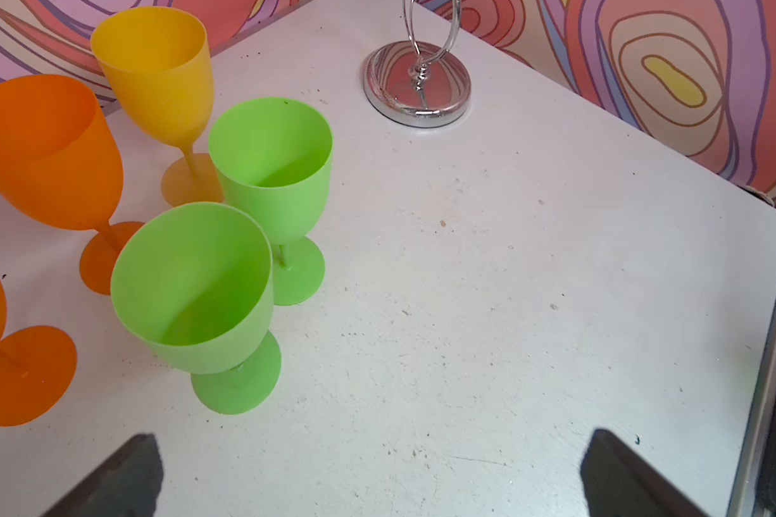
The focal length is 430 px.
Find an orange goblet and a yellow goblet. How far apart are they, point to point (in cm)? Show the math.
Orange goblet: pixel (33, 137), depth ≈ 31.5 cm
Yellow goblet: pixel (151, 42), depth ≈ 36.4 cm
Gap across the image ≈ 10.6 cm
Depth gap = 36.4 − 31.5 = 4.9 cm
Distance = √(gap across the image² + depth gap²) = √(10.6² + 4.9²) = 11.7 cm
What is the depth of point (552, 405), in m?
0.377
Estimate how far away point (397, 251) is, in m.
0.447
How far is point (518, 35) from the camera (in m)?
0.693
